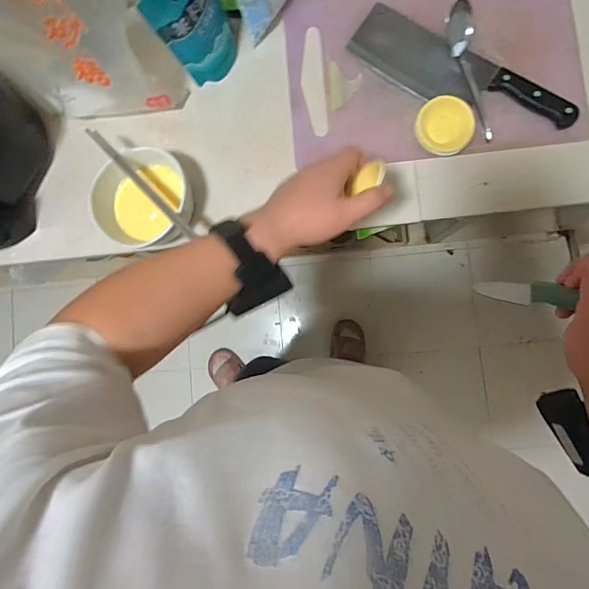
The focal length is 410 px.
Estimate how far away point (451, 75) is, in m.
0.501
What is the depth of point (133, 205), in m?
0.484
